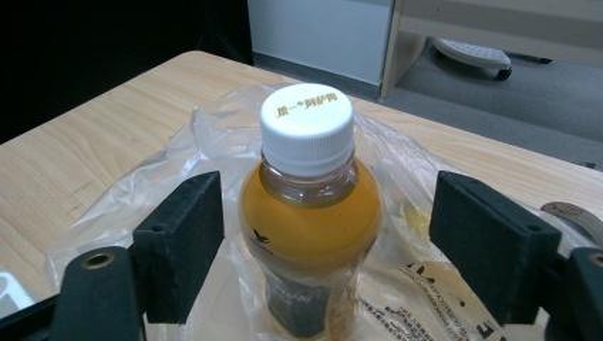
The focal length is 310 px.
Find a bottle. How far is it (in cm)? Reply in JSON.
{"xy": [309, 199], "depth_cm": 10.4}
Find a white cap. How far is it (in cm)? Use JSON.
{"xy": [306, 120], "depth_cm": 9.1}
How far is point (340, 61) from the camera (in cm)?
141.3
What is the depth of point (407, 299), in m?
0.216
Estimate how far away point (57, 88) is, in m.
1.083
